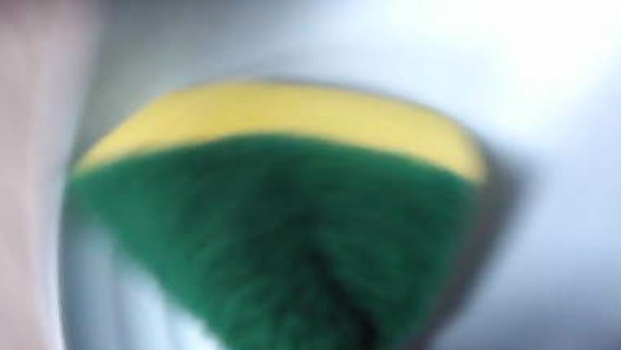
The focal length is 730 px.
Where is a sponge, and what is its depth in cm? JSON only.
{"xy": [301, 213], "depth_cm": 13.3}
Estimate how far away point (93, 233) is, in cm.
20.3
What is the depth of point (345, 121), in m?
0.146
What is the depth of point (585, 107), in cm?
13.3
